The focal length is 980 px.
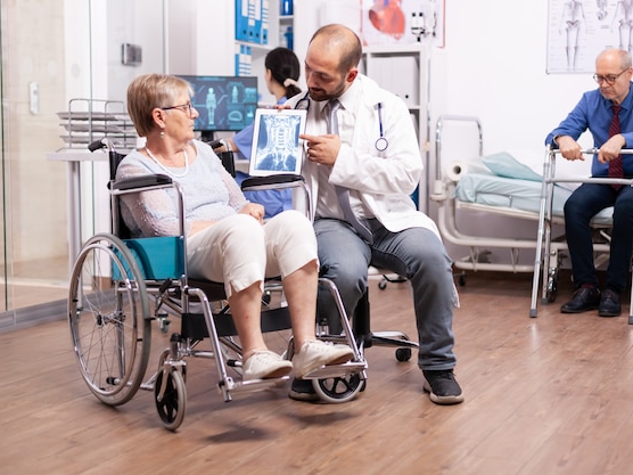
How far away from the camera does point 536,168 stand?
478cm

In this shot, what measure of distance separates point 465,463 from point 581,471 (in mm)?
256

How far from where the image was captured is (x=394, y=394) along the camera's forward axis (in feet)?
9.27

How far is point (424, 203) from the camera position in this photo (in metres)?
5.26

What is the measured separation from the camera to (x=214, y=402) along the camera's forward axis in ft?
9.02

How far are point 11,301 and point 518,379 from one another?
80.5 inches

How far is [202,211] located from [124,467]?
0.81 m

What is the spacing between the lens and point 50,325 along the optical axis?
3950mm

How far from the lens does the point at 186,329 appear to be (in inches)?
95.2

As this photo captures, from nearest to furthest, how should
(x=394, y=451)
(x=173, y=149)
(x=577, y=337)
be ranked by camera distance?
(x=394, y=451) < (x=173, y=149) < (x=577, y=337)

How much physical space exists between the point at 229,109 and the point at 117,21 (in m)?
0.73

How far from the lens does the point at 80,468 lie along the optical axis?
2.18 m

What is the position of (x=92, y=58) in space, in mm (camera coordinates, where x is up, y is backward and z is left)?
(801, -4396, 1003)

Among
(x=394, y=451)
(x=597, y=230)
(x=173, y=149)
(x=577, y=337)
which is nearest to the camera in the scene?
(x=394, y=451)

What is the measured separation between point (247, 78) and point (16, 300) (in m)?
1.39

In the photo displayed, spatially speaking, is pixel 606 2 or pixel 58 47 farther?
pixel 606 2

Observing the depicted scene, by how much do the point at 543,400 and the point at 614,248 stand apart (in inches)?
68.4

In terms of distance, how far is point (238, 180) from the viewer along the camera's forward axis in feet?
12.8

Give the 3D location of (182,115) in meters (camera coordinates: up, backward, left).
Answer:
(0.34, -2.72, 0.37)

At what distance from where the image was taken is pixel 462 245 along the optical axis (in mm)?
5339

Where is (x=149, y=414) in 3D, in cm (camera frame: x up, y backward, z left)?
(-47, -262, 45)

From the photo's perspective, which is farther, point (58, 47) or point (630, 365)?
point (58, 47)

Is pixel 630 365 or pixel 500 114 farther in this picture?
pixel 500 114
